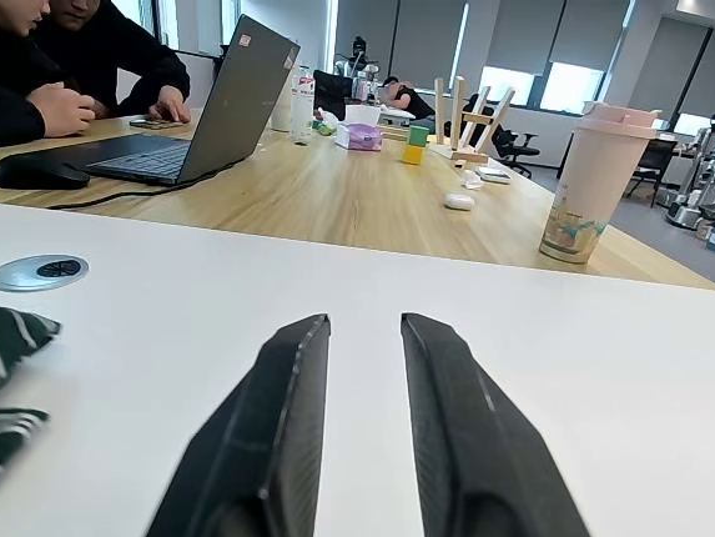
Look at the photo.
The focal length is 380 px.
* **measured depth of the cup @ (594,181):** 42.6 centimeters
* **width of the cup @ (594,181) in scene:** 7.1 centimeters
